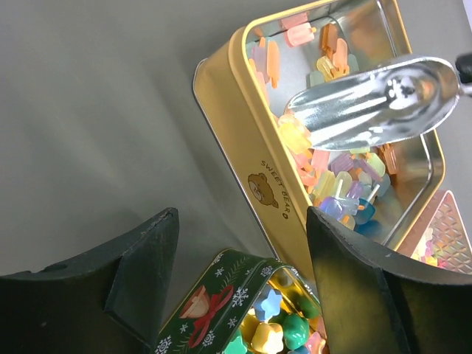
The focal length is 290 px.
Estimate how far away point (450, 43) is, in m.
0.438
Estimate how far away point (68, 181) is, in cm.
14.3
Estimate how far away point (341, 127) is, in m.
0.211
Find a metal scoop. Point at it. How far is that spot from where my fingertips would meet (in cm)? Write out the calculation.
Where the fingertips would meet: pixel (241, 214), depth: about 14.9 cm
Metal scoop: pixel (394, 102), depth: about 20.1 cm
Forward = object depth - fingertip depth = 20.1 - 14.9 = 5.2 cm
Right of the fingertips: about 10.8 cm
Down from the fingertips: about -7.2 cm
Straight-line distance = sqrt(forward^2 + right^2 + down^2) = sqrt(5.2^2 + 10.8^2 + (-7.2)^2) = 14.0 cm
